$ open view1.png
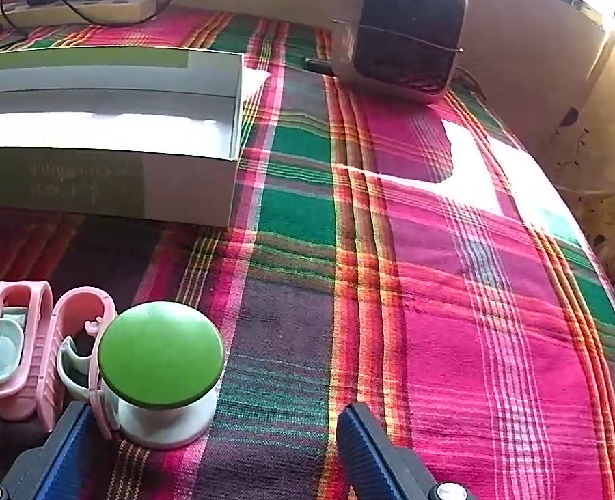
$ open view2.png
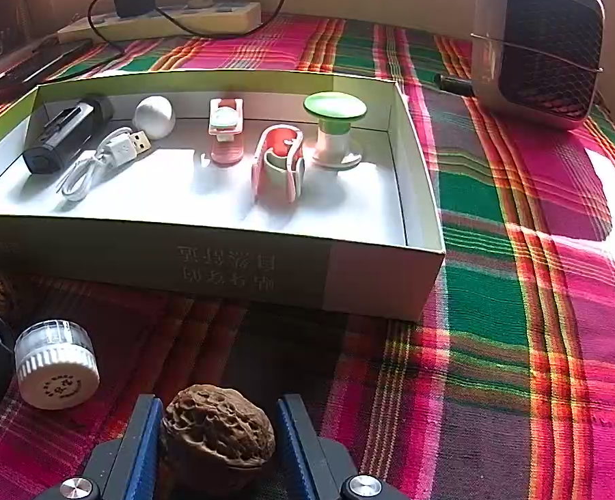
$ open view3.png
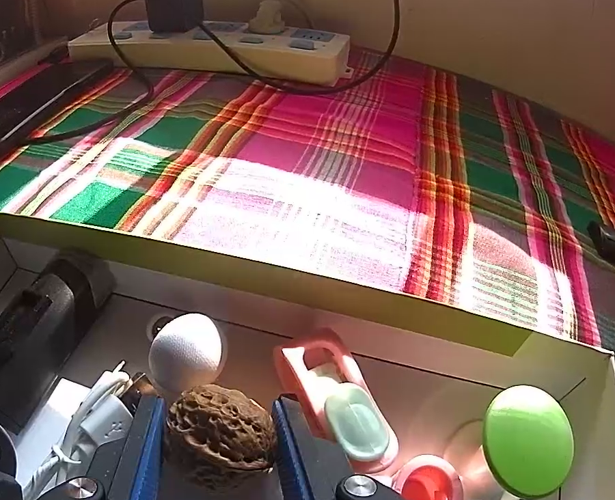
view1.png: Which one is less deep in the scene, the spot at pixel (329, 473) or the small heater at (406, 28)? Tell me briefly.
The spot at pixel (329, 473) sits closer.
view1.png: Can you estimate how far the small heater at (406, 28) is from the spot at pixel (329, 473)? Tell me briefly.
My estimate is 0.343 m.
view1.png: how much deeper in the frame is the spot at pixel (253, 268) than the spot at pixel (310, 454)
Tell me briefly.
Depth difference is 0.055 m.
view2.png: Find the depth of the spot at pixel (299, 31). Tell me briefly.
The depth is 0.444 m.
